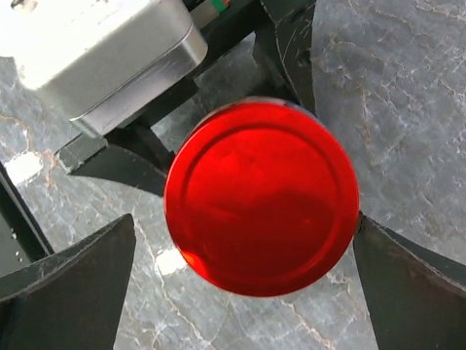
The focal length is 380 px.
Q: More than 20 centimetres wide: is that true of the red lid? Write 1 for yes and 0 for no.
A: 0
